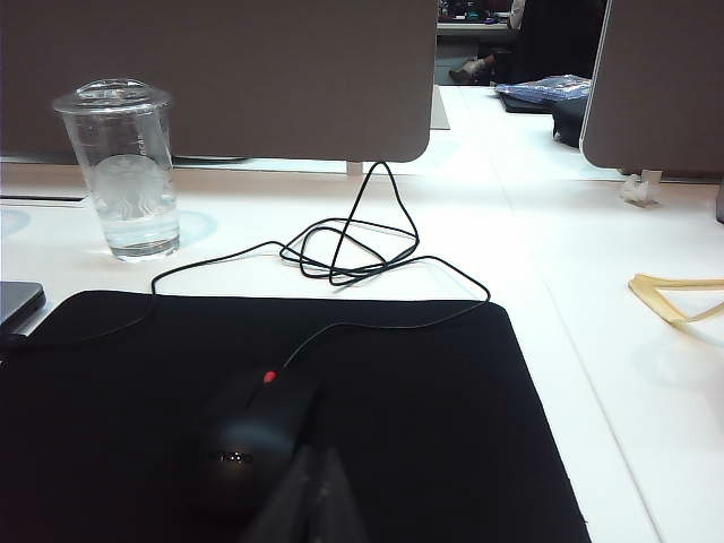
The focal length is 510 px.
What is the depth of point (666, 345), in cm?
38.7
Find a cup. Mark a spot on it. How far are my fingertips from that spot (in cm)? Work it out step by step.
Where the fingertips would meet: at (320, 470), depth ≈ 9.6 cm
Cup: at (114, 118), depth ≈ 41.9 cm
Forward = object depth - fingertip depth = 41.9 - 9.6 = 32.3 cm
Right of the fingertips ≈ -19.6 cm
Down from the fingertips ≈ -16.0 cm
Distance = √(forward² + right² + down²) = √(32.3² + (-19.6)² + (-16.0)²) = 41.0 cm
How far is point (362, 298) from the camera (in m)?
0.440
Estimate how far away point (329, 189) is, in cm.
67.4
